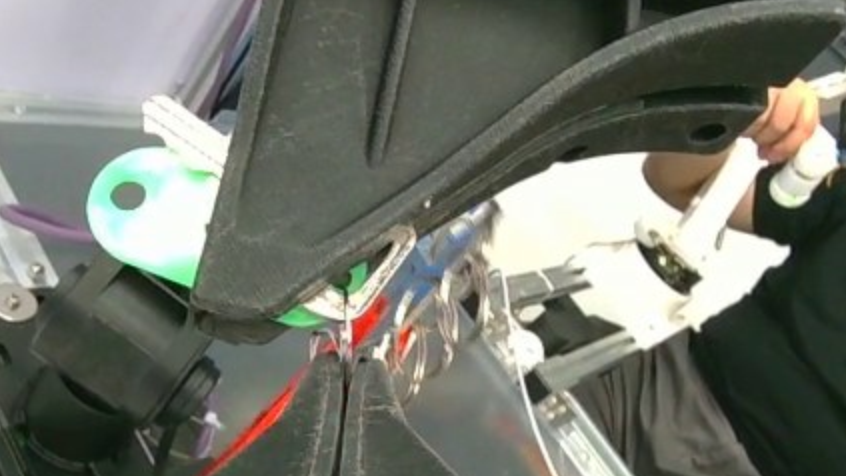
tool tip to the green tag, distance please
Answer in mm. Estimated at 49 mm.
